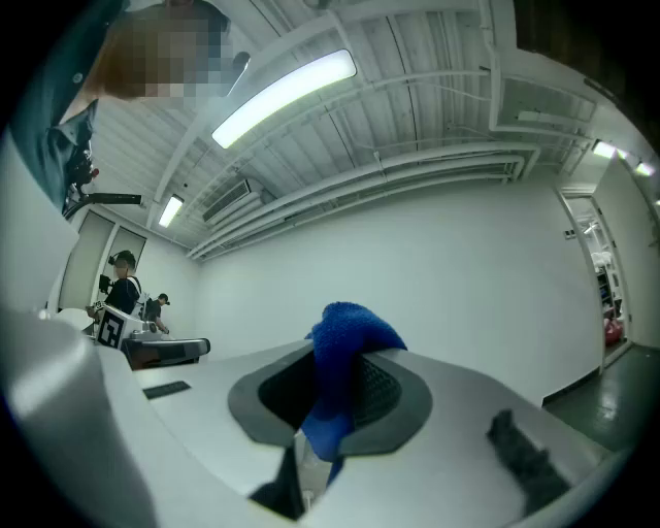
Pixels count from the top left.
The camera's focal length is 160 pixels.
Give me the depth of the point at (260, 263). Measure in m. Number only.
=> 2.28
Distance from camera: which is greater, the point at (221, 300) or the blue cloth @ (340, 362)?
=> point at (221, 300)
Find the depth of the point at (197, 201). Measure in m. Number only.
=> 1.98
Distance of the point at (397, 140) from the lens (m)? Number only.
=> 1.28
Tell me the distance between the camera and the point at (187, 241). Measure in m. Number only.
=> 3.03
What's the depth to the point at (455, 277) (m)? Number only.
=> 1.11
What depth would a depth sensor at the camera report for the point at (397, 321) (m)? Number only.
=> 1.22
